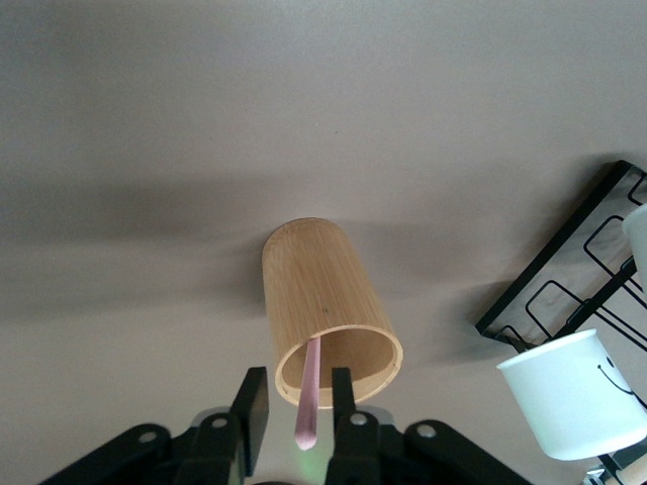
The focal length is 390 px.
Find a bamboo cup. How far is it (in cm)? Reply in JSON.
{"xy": [324, 303], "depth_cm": 24.0}
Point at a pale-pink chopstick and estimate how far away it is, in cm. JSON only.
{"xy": [308, 399], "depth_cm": 16.6}
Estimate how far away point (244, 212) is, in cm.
31.4
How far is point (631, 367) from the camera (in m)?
0.581
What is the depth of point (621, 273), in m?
0.438
